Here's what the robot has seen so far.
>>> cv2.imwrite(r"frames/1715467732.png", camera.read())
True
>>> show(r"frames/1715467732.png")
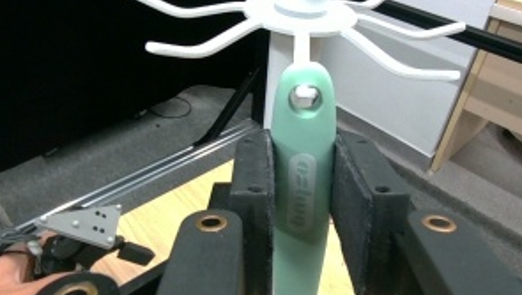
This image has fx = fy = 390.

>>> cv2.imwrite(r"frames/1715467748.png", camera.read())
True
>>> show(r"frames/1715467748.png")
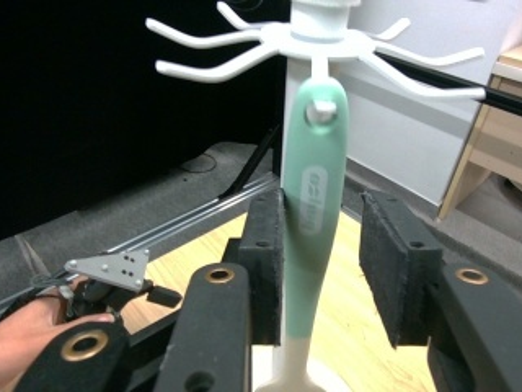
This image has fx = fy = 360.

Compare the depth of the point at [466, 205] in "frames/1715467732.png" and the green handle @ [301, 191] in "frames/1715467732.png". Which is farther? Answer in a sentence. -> The point at [466, 205] in "frames/1715467732.png" is further away.
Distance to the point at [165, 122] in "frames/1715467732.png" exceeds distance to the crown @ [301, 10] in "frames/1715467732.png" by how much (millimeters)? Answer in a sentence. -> That's about 1703 millimetres.
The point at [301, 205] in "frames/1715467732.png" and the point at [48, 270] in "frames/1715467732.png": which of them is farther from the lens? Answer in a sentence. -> The point at [48, 270] in "frames/1715467732.png" is deeper.
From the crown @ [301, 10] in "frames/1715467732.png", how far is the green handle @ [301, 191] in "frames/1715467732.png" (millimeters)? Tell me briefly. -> Somewhere around 60 millimetres.
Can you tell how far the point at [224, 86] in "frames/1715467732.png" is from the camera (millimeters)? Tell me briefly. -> Maybe 1915 millimetres.
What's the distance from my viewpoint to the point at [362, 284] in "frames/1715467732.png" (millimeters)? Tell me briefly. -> Somewhere near 82 millimetres.
